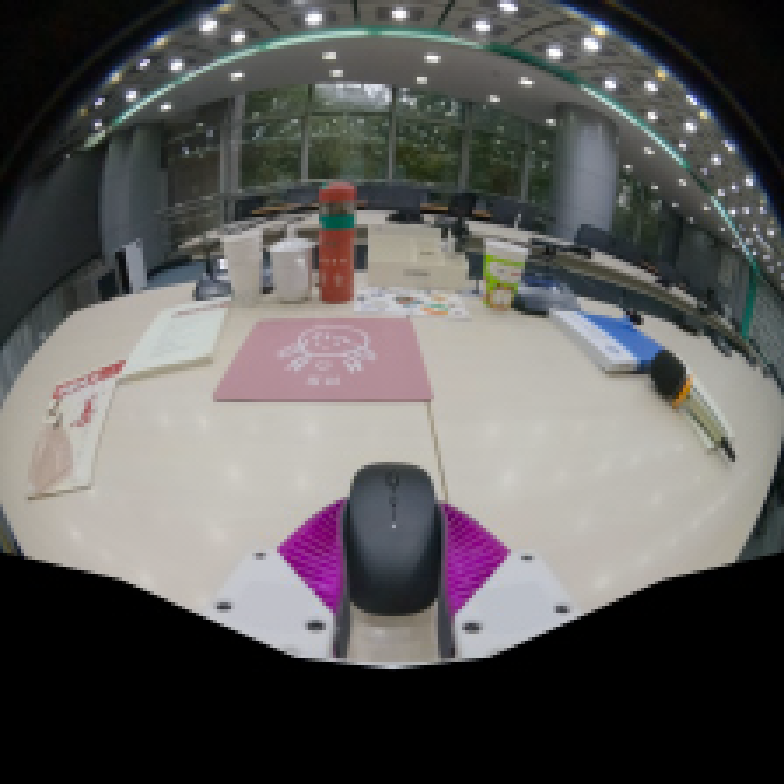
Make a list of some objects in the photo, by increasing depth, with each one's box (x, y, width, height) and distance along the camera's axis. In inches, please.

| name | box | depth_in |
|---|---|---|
| pink mouse pad | [214, 318, 216, 84] | 15.4 |
| white notebook | [122, 298, 109, 80] | 16.7 |
| red thermos bottle | [318, 182, 39, 122] | 17.0 |
| white paper cup | [220, 231, 42, 77] | 18.1 |
| blue and white box | [550, 312, 112, 62] | 18.5 |
| white lidded mug | [270, 224, 45, 80] | 18.9 |
| sticker sheet | [354, 287, 115, 31] | 22.5 |

